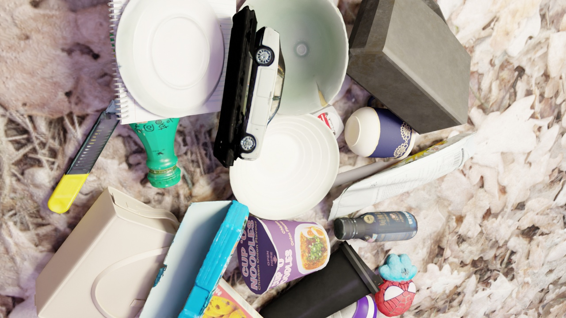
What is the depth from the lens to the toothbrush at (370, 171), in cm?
72.0
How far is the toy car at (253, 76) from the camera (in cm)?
52.1
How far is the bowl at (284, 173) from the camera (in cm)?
63.1
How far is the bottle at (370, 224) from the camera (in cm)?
75.1
